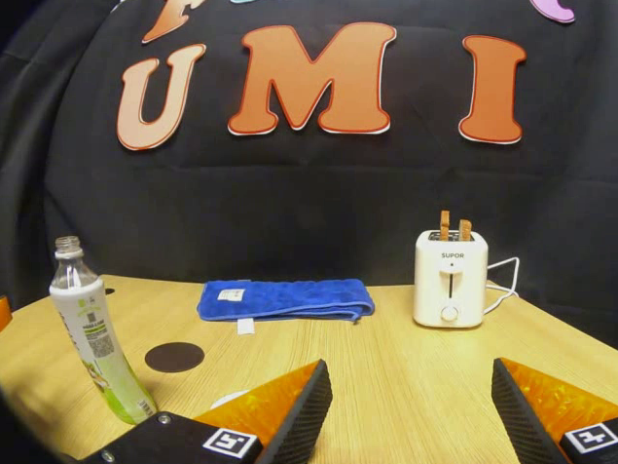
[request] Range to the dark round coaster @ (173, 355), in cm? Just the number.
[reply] 43.0
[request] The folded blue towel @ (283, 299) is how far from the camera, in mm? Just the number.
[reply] 642
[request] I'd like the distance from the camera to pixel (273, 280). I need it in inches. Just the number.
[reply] 31.2
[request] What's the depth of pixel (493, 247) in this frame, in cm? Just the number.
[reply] 71.6
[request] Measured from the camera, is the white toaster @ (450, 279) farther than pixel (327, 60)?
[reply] No.
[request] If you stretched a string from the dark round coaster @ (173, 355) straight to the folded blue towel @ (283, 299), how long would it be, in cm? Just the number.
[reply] 27.9
